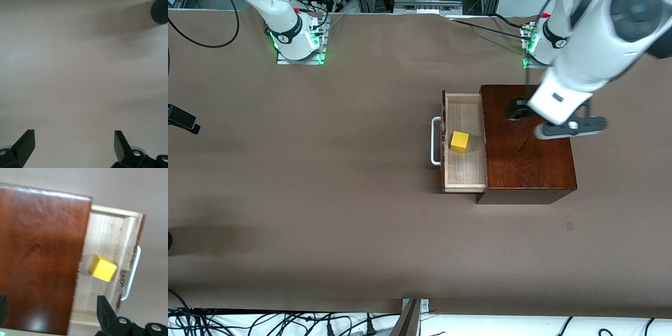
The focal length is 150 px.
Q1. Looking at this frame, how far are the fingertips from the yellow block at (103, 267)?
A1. 0.254 m

